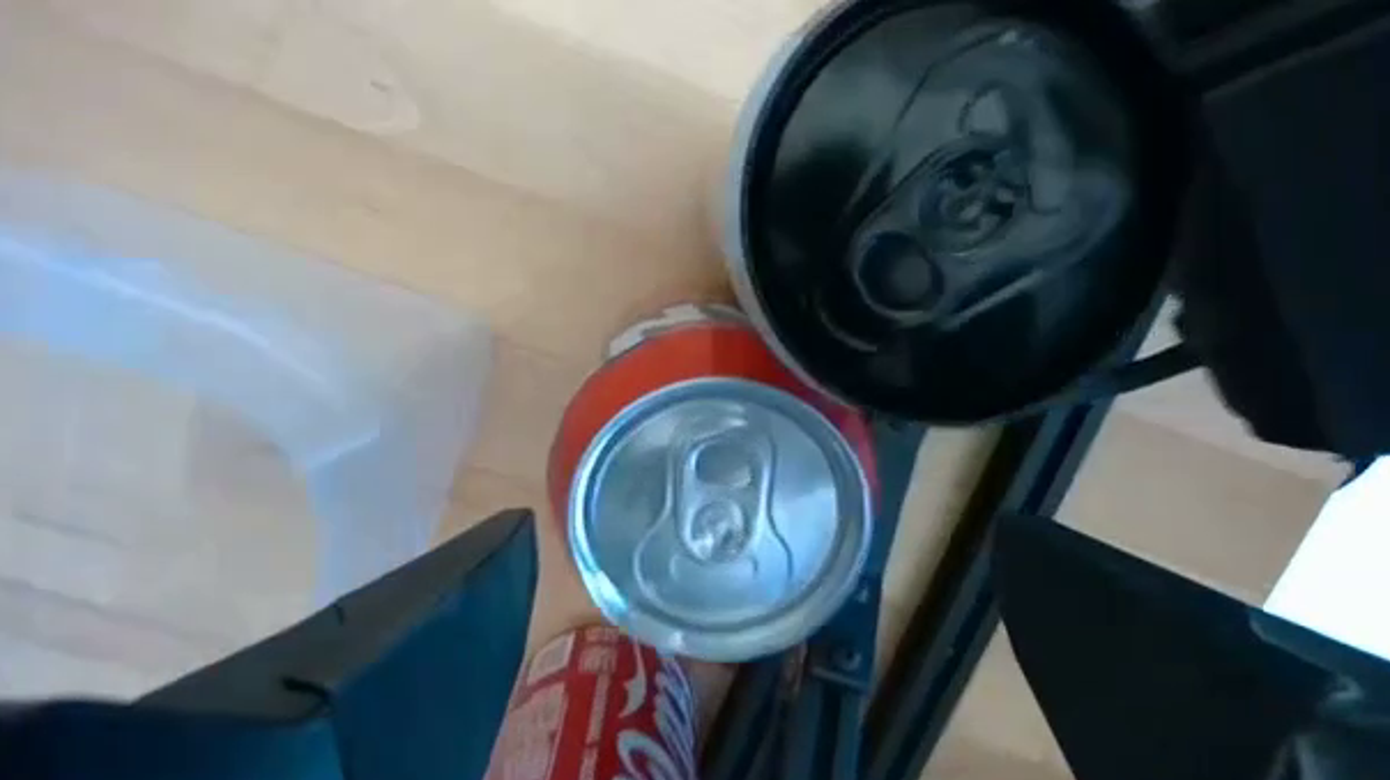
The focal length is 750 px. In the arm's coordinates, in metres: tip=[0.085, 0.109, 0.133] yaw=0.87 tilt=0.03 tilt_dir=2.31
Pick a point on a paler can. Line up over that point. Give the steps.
Paler can: pixel (714, 459)
Where the gripper would land: (768, 472)
Error right in the picture: about -0.010 m
Error up in the picture: about 0.002 m
Picture right, in the arm's axes = (cos(yaw), sin(yaw)) = (cos(0.87), sin(0.87)) = (0.645, 0.764)
Picture up, in the arm's axes = (-sin(yaw), cos(yaw)) = (-0.764, 0.645)
Move = error right * picture right + error up * picture up = -0.010 * (0.645, 0.764) + 0.002 * (-0.764, 0.645) = (-0.008, -0.006) m
Target = tip + move = (0.085, 0.109) + (-0.008, -0.006) = (0.077, 0.103) m
Length of the move = sqrt((-0.008)^2 + (-0.006)^2) = 0.010 m
Lined up before the move (within 0.02 m)? 0.010 < 0.02, so yes
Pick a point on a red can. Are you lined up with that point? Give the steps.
Red can: pixel (590, 769)
Where the gripper would land: (768, 472)
Error right in the picture: about -0.042 m
Error up in the picture: about -0.105 m
Picture right, in the arm's axes = (cos(yaw), sin(yaw)) = (cos(0.87), sin(0.87)) = (0.645, 0.764)
Picture up, in the arm's axes = (-sin(yaw), cos(yaw)) = (-0.764, 0.645)
Move = error right * picture right + error up * picture up = -0.042 * (0.645, 0.764) + (-0.105) * (-0.764, 0.645) = (0.053, -0.100) m
Target = tip + move = (0.085, 0.109) + (0.053, -0.100) = (0.138, 0.009) m
Length of the move = sqrt(0.053^2 + (-0.100)^2) = 0.113 m
Lined up (within 0.02 m)? 0.113 >= 0.02, so no
